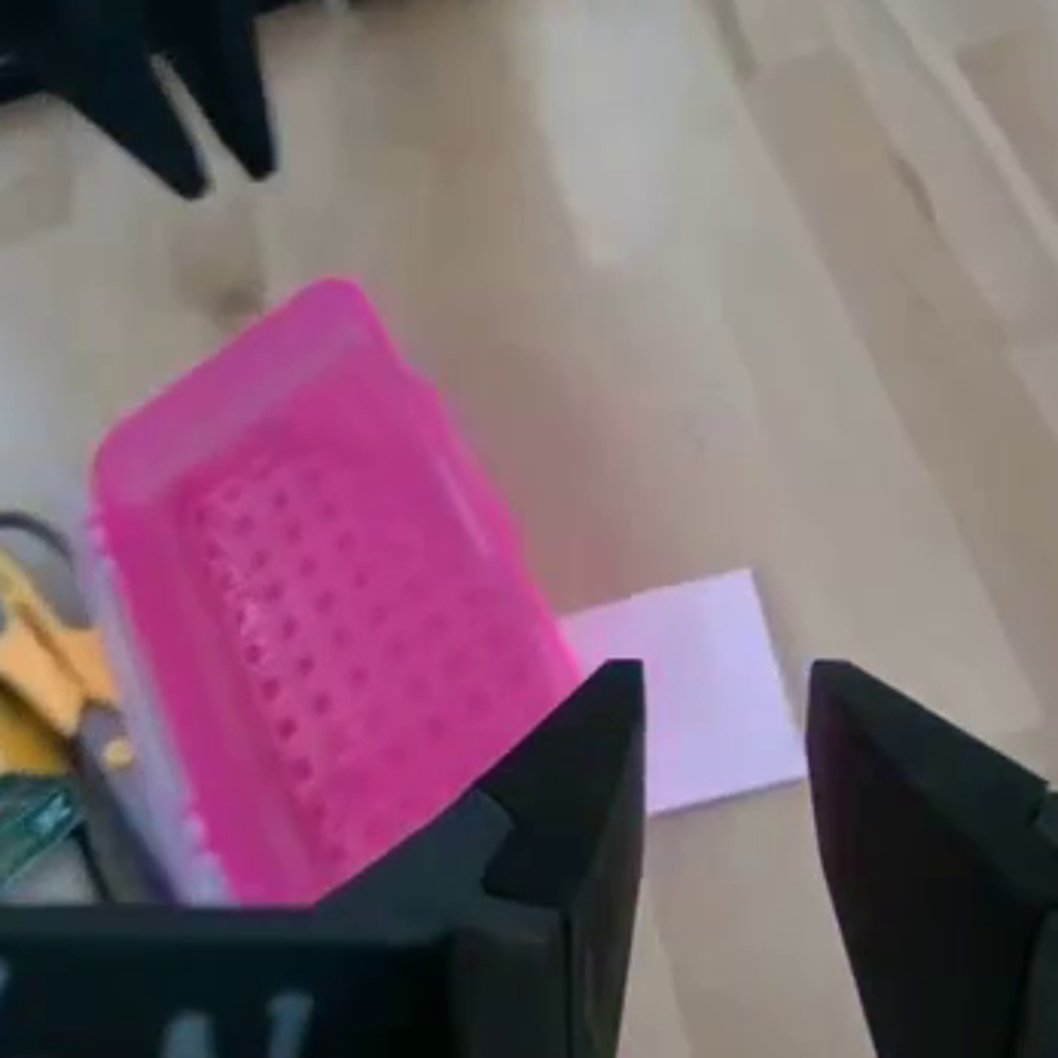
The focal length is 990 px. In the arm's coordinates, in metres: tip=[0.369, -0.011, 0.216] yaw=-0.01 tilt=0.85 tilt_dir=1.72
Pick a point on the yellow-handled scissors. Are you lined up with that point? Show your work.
Yellow-handled scissors: pixel (25, 623)
Going straight down, the gripper lands at: (785, 935)
Gap right in the picture: about -0.266 m
Gap up in the picture: about 0.106 m
Picture right, in the arm's axes = (cos(yaw), sin(yaw)) = (cos(-0.01), sin(-0.01)) = (1.000, -0.010)
Picture up, in the arm's axes = (-sin(yaw), cos(yaw)) = (0.010, 1.000)
Move = gap right * picture right + gap up * picture up = -0.266 * (1.000, -0.010) + 0.106 * (0.010, 1.000) = (-0.265, 0.109) m
New position = tip + move = (0.369, -0.011) + (-0.265, 0.109) = (0.104, 0.098) m
Length of the move = sqrt((-0.265)^2 + 0.109^2) = 0.287 m
Lined up (within 0.02 m)? 0.287 >= 0.02, so no
